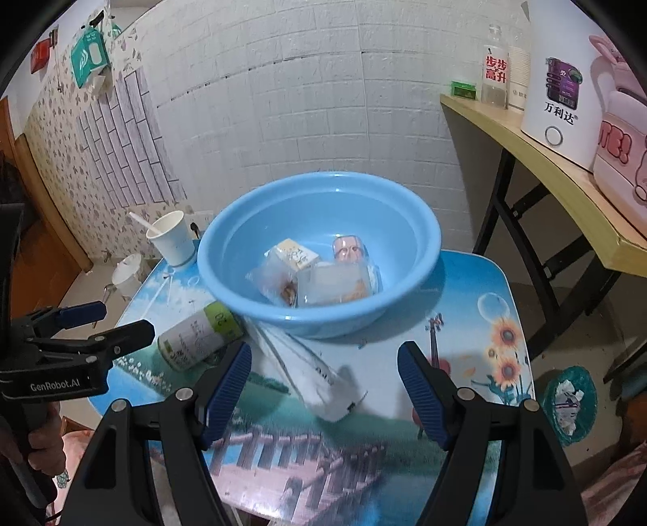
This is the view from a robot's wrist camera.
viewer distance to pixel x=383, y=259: 32 cm
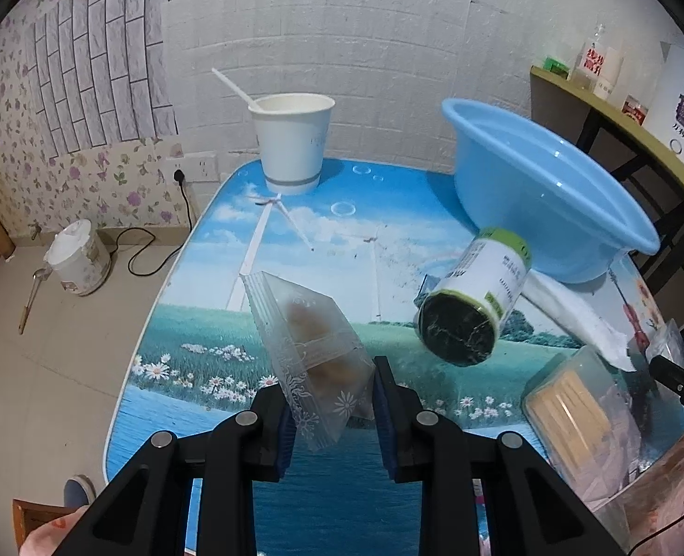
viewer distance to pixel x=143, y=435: 11 cm
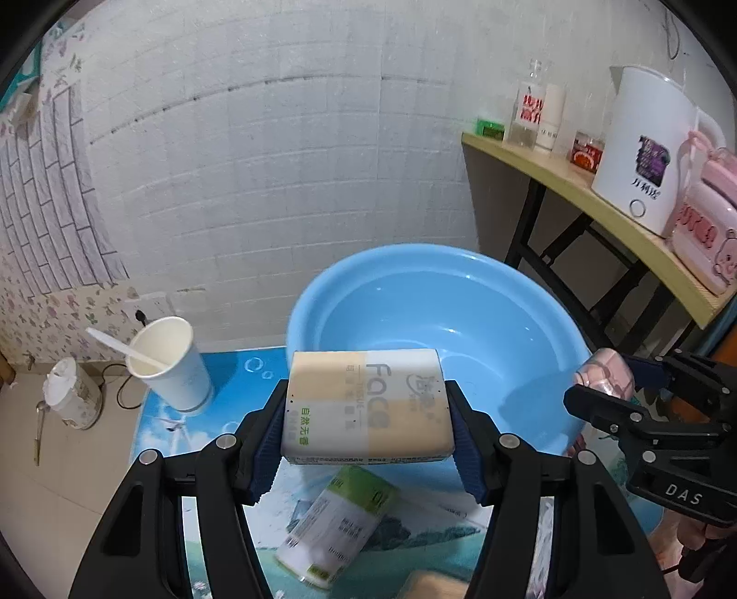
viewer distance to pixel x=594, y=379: 12 cm
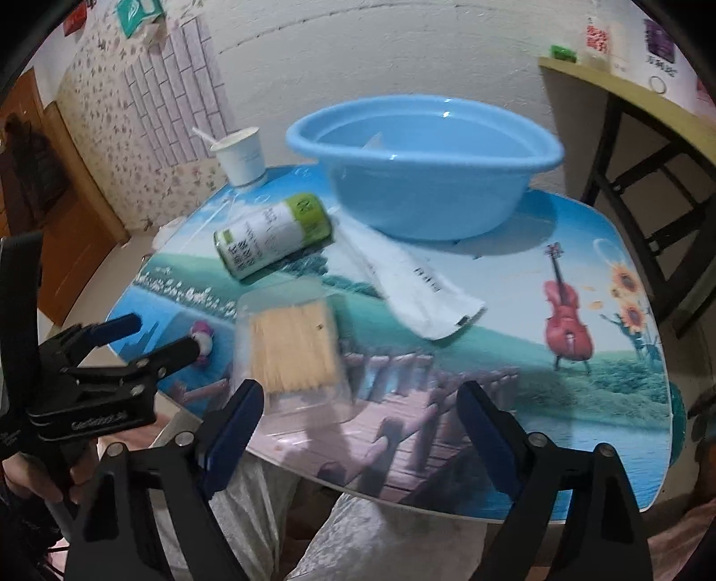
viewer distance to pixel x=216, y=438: 7 cm
